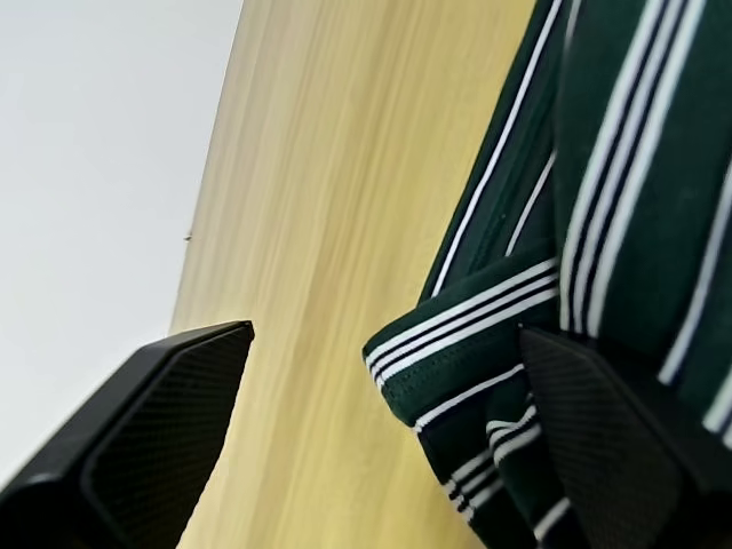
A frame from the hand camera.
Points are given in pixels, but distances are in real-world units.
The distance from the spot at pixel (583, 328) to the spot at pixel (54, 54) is 26 in.
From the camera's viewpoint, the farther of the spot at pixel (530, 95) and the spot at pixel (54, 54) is the spot at pixel (54, 54).
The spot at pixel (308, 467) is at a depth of 7 in.
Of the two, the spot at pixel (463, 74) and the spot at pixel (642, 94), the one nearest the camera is the spot at pixel (642, 94).
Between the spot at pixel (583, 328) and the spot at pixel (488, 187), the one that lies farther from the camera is the spot at pixel (488, 187).
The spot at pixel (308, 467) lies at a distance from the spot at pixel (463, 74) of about 8 in.
